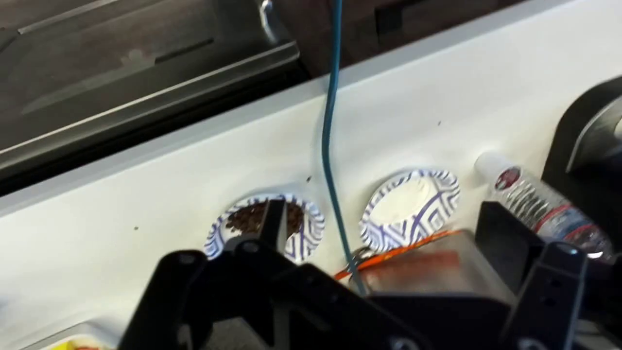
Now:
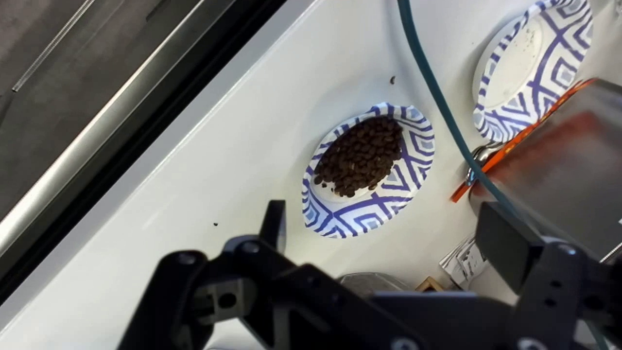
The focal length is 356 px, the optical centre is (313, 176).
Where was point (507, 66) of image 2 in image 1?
[398, 199]
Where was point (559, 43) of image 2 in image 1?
[437, 199]
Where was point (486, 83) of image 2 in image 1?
[371, 208]
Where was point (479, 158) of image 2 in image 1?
[361, 255]
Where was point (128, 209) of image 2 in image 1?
[75, 195]
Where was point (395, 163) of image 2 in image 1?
[293, 235]
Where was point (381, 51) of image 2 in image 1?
[305, 158]
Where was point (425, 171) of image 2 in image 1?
[311, 250]
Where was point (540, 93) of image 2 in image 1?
[418, 226]
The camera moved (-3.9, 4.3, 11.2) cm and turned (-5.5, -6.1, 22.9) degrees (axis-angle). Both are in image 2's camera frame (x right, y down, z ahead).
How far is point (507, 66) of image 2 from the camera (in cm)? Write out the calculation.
Match in image 1: (398, 199)
Lens distortion: small
Corrected for the turn = (398, 199) rotated by (5.5, 6.1, -22.9) degrees = (434, 122)
Shift in x = 434 - 507 = -73 px
Pixels from centre = 434 - 313 = 121 px
Depth = (focal length · move right - pixels from centre · move ahead) / shift = (356 · (-3.9) - 121 · 11.2) / (-73) = (-1388.4 - 1355.2) / (-73) = -2743.6 / (-73) = 37.6 cm
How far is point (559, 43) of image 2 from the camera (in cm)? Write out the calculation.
Match in image 1: (437, 199)
Lens distortion: small
Corrected for the turn = (437, 199) rotated by (5.5, 6.1, -22.9) degrees = (473, 106)
Shift in x = 473 - 559 = -86 px
Pixels from centre = 473 - 313 = 160 px
Depth = (focal length · move right - pixels from centre · move ahead) / shift = (356 · (-3.9) - 160 · 11.2) / (-86) = (-1388.4 - 1792) / (-86) = -3180.4 / (-86) = 37.0 cm
